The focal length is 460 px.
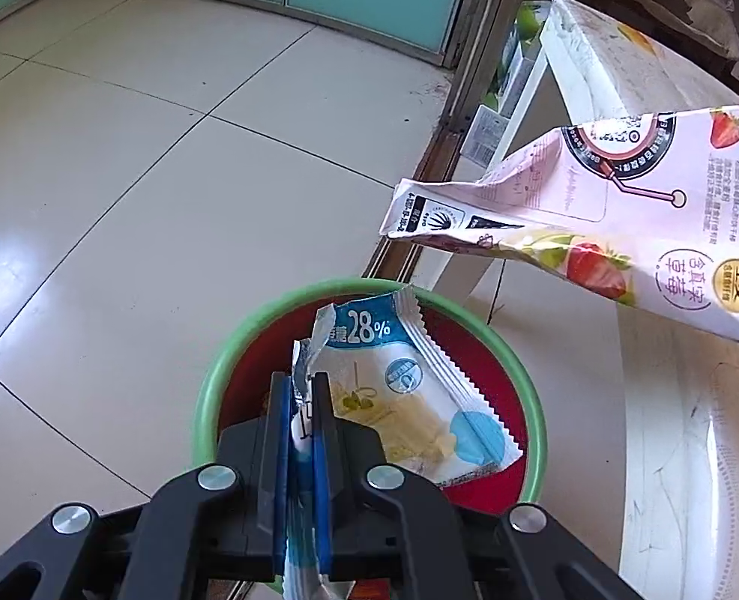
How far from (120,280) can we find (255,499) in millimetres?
600

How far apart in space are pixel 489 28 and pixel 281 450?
814 mm

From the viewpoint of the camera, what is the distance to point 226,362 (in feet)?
0.931

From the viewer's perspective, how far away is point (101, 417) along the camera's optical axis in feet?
1.575

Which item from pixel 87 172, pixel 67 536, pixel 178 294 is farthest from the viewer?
pixel 87 172

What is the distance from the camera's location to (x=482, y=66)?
0.756m

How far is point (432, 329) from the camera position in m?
0.380

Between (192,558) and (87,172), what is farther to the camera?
(87,172)

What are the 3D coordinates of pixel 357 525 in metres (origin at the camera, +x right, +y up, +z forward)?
(-0.001, -0.040, 0.074)

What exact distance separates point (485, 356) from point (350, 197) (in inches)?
17.94

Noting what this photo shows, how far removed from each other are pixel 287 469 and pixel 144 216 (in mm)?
661

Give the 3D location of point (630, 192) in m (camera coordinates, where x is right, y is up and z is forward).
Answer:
(0.077, 0.029, 0.116)

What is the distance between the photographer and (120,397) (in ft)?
1.638

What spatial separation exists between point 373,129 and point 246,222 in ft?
1.102

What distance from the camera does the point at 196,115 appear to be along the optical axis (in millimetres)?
778

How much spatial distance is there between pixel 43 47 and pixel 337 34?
779 mm

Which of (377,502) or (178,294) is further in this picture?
(178,294)

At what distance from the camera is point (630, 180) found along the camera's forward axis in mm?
117

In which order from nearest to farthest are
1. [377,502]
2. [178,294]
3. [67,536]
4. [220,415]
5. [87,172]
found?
[67,536], [377,502], [220,415], [178,294], [87,172]

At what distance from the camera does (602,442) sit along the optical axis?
1.994ft

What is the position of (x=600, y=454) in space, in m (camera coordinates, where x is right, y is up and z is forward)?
(0.349, -0.228, 0.597)

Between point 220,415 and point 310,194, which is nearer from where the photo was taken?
point 220,415

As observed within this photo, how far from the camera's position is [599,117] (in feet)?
0.777
